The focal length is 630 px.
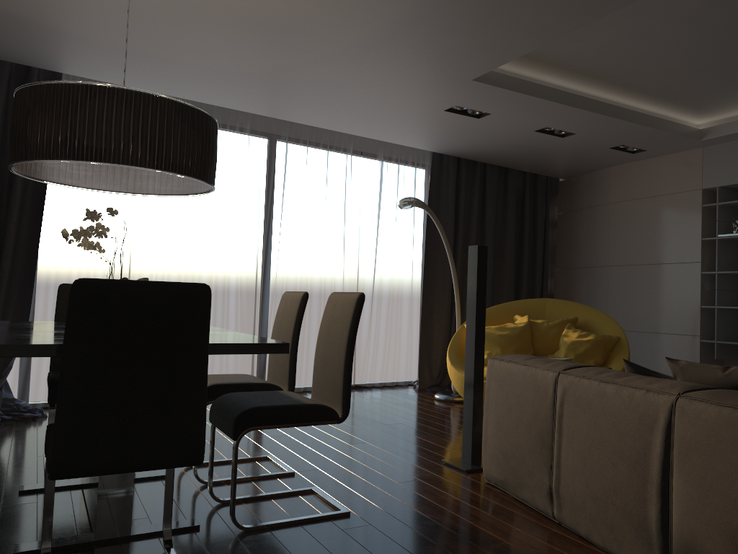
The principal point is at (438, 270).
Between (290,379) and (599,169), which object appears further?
(599,169)

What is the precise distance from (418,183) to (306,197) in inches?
55.1

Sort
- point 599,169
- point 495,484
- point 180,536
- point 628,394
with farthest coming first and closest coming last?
point 599,169 > point 495,484 > point 180,536 > point 628,394

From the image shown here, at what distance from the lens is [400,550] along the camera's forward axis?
2.38m

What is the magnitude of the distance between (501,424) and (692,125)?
13.6 ft

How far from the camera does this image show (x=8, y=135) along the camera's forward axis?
4689 millimetres

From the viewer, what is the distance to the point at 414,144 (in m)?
6.36

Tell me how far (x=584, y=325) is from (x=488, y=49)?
2.70 meters

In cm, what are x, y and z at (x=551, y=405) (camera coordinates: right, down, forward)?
(49, 58, 273)

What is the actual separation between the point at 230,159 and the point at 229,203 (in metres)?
0.40

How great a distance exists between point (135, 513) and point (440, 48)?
9.84 feet

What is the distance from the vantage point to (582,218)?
7.47 m

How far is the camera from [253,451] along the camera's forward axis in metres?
3.79

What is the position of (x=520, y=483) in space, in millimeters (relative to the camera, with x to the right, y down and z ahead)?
(375, 977, 2912)

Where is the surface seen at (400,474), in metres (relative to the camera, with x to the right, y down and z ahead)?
(-0.21, 1.10, 3.42)

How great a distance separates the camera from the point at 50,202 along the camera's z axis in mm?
4944

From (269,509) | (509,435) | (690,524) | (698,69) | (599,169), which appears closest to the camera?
(690,524)

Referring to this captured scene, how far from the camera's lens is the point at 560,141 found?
6.05 m

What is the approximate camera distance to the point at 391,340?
6.88m

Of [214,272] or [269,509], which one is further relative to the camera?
[214,272]

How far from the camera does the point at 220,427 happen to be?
104 inches

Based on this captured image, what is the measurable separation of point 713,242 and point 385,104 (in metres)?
3.42

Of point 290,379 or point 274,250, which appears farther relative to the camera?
point 274,250
